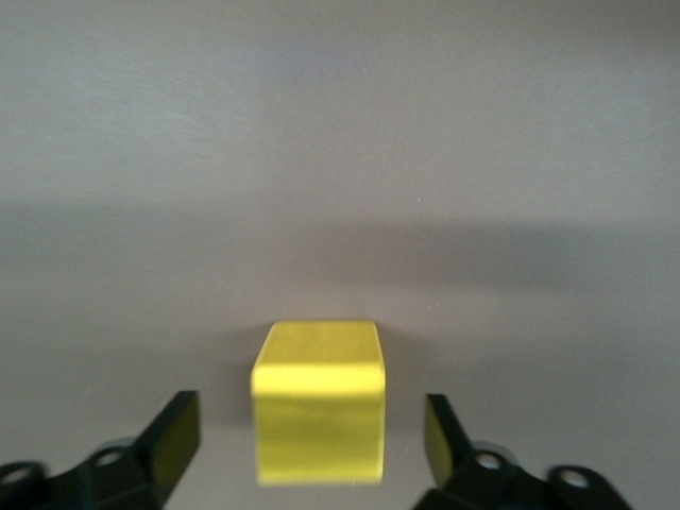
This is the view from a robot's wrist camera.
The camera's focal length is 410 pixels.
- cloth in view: false
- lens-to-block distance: 15.4 cm
